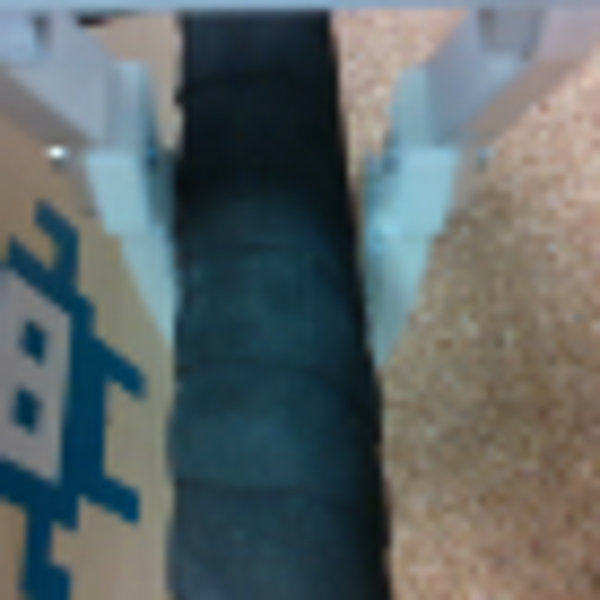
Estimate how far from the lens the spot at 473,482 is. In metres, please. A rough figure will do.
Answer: 0.27m
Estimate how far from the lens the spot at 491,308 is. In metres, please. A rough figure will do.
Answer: 0.29m
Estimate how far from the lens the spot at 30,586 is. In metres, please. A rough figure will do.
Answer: 0.18m
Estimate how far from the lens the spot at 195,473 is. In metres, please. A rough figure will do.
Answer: 0.13m
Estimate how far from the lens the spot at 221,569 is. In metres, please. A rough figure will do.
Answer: 0.12m
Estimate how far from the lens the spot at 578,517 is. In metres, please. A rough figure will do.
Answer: 0.25m
